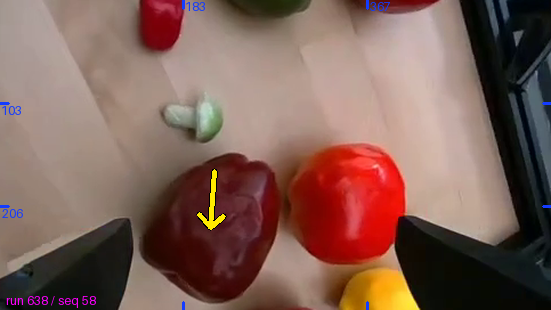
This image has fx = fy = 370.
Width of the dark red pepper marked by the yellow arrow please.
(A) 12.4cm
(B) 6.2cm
(B)
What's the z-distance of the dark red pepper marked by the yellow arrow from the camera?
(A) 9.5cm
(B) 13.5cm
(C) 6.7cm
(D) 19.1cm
(D)
